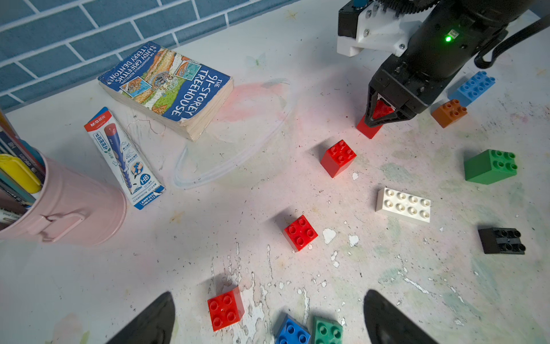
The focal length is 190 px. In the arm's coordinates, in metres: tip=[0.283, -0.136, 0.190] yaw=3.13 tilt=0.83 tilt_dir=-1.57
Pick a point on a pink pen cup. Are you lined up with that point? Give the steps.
Pink pen cup: pixel (77, 214)
Where the gripper would land, going straight down: (270, 273)
Offset right in the picture ≈ -0.221 m
Offset up in the picture ≈ 0.062 m
Picture right, in the arm's axes = (cos(yaw), sin(yaw)) = (cos(3.13), sin(3.13)) = (-1.000, 0.012)
Picture up, in the arm's axes = (-sin(yaw), cos(yaw)) = (-0.012, -1.000)
Move = offset right * picture right + offset up * picture up = -0.221 * (-1.000, 0.012) + 0.062 * (-0.012, -1.000) = (0.220, -0.065) m
New position = tip + move = (0.283, -0.136) + (0.220, -0.065) = (0.503, -0.201) m
Distance to move = sqrt(0.220^2 + (-0.065)^2) = 0.229 m
Lined up (within 0.02 m)? 0.229 >= 0.02, so no
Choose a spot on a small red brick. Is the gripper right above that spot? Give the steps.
Small red brick: pixel (300, 233)
Where the gripper would land, going straight down: (270, 273)
Offset right in the picture ≈ 0.038 m
Offset up in the picture ≈ 0.044 m
Picture right, in the arm's axes = (cos(yaw), sin(yaw)) = (cos(3.13), sin(3.13)) = (-1.000, 0.012)
Picture up, in the arm's axes = (-sin(yaw), cos(yaw)) = (-0.012, -1.000)
Move = offset right * picture right + offset up * picture up = 0.038 * (-1.000, 0.012) + 0.044 * (-0.012, -1.000) = (-0.039, -0.044) m
New position = tip + move = (0.283, -0.136) + (-0.039, -0.044) = (0.244, -0.180) m
Distance to move = sqrt((-0.039)^2 + (-0.044)^2) = 0.059 m
Lined up (within 0.02 m)? 0.059 >= 0.02, so no
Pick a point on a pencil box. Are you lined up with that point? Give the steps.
Pencil box: pixel (142, 187)
Where the gripper would land, going straight down: (270, 273)
Offset right in the picture ≈ -0.197 m
Offset up in the picture ≈ 0.116 m
Picture right, in the arm's axes = (cos(yaw), sin(yaw)) = (cos(3.13), sin(3.13)) = (-1.000, 0.012)
Picture up, in the arm's axes = (-sin(yaw), cos(yaw)) = (-0.012, -1.000)
Move = offset right * picture right + offset up * picture up = -0.197 * (-1.000, 0.012) + 0.116 * (-0.012, -1.000) = (0.196, -0.118) m
New position = tip + move = (0.283, -0.136) + (0.196, -0.118) = (0.479, -0.254) m
Distance to move = sqrt(0.196^2 + (-0.118)^2) = 0.229 m
Lined up (within 0.02 m)? 0.229 >= 0.02, so no
